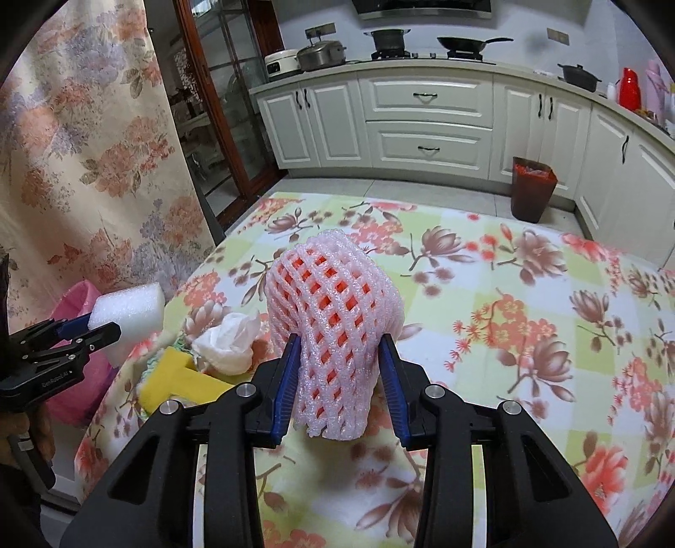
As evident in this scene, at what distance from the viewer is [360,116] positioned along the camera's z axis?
4.346 feet

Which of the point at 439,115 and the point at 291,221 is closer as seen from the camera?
the point at 291,221

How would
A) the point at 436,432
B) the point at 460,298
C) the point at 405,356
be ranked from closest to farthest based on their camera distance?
the point at 436,432 → the point at 405,356 → the point at 460,298

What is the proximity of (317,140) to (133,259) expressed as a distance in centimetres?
148.3

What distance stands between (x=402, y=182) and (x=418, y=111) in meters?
0.500

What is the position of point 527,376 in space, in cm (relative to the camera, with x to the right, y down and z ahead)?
(15.3, 7.9, 15.9)

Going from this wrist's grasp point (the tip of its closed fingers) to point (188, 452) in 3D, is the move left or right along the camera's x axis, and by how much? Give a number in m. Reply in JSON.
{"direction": "left", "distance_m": 0.046}

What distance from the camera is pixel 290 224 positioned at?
0.365 meters

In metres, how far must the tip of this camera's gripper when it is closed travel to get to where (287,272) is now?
0.048

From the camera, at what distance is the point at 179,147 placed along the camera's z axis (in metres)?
0.476

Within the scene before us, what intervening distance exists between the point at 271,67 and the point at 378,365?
1.994 m

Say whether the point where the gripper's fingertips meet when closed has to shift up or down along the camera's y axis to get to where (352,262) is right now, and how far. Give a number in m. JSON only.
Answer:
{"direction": "up", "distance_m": 0.045}

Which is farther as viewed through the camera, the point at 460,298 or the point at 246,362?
the point at 460,298

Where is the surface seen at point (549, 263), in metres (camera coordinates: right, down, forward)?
(0.241, -0.018, 0.226)

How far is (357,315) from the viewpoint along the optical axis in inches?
4.72

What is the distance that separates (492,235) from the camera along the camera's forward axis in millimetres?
271

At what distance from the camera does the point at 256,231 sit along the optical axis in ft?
1.220

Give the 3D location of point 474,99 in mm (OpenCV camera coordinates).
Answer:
(700, -925, 967)

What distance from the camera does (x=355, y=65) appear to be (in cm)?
107.3

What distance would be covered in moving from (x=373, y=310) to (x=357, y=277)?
0.018 m

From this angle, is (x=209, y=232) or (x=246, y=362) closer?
(x=246, y=362)

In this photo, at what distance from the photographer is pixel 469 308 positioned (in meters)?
0.216

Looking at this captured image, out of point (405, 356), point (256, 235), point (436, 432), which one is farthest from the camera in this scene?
point (256, 235)

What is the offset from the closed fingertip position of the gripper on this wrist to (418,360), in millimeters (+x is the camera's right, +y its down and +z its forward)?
(63, 29, 66)

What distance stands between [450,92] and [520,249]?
125.3 centimetres

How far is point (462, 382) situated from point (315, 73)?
5.457ft

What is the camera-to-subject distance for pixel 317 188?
1726 millimetres
